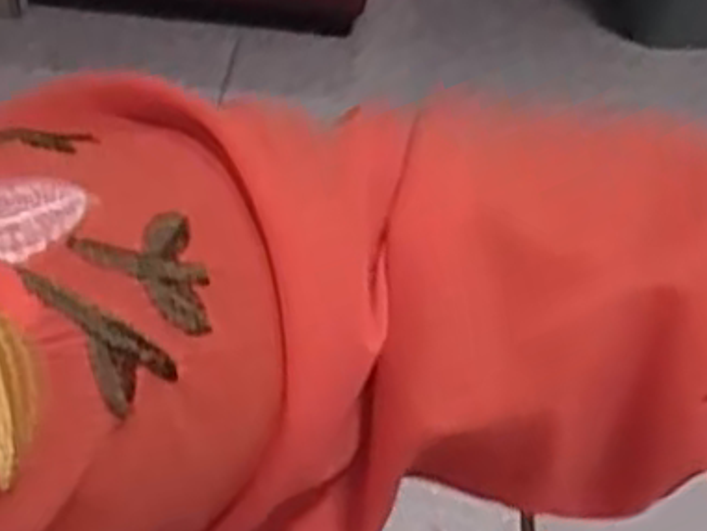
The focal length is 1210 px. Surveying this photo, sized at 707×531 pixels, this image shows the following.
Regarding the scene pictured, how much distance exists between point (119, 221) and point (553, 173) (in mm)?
100

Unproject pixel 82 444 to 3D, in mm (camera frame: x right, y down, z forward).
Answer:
(-50, 33, 220)

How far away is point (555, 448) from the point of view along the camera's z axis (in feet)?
0.952

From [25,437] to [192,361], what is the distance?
1.58 inches

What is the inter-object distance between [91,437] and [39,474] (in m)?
0.012

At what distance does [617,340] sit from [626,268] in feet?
0.053

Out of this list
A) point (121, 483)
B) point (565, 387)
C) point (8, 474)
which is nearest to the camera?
point (8, 474)

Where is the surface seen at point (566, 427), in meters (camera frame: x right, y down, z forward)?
(0.049, 0.037, 0.283)

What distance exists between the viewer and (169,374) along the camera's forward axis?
23.6 cm

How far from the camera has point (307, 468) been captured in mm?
279

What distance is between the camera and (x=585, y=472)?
0.296 m

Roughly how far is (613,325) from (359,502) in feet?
0.261

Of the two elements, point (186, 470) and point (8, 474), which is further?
point (186, 470)

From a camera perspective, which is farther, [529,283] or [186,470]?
[529,283]

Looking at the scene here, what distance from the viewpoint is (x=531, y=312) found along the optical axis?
0.896 feet

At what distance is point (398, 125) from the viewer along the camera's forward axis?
290 millimetres

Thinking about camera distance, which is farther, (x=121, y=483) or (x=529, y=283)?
(x=529, y=283)

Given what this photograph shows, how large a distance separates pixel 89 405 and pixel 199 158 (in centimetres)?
6.4

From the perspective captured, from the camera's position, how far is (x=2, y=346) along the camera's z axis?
20.6cm

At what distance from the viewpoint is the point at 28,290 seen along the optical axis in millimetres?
212

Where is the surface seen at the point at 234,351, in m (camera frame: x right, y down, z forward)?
(-0.024, 0.018, 0.248)

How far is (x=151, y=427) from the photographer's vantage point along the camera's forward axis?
23.0 centimetres

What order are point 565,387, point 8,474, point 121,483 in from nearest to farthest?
point 8,474
point 121,483
point 565,387
